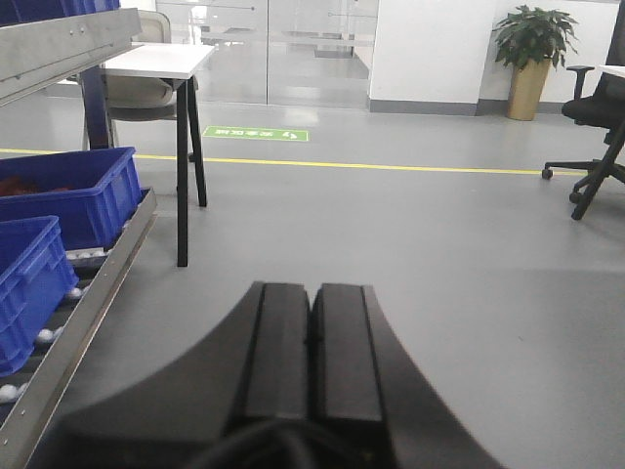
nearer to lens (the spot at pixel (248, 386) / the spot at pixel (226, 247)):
the spot at pixel (248, 386)
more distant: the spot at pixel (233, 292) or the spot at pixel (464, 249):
the spot at pixel (464, 249)
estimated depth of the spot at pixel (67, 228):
4 feet
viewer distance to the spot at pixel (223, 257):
6 feet
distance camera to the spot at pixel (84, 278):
4 feet
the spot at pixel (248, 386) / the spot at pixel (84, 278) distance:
4 feet
